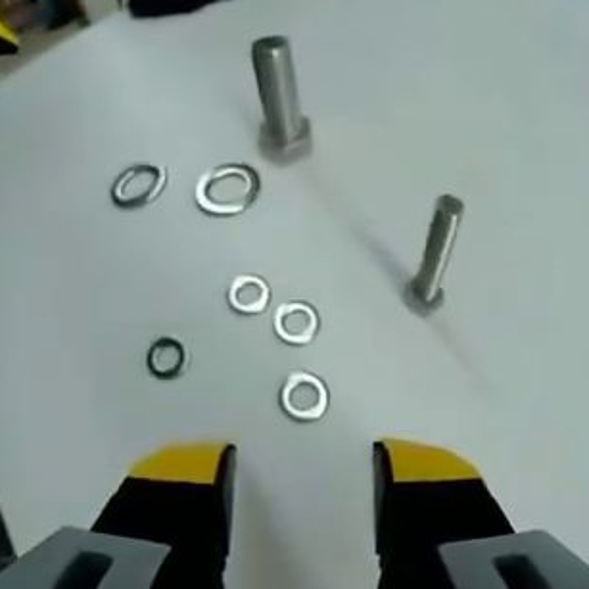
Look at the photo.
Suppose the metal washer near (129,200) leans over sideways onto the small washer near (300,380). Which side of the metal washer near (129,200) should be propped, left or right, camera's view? right
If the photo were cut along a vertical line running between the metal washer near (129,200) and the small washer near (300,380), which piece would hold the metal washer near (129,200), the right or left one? left
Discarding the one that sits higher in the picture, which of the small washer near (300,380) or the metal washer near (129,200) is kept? the small washer
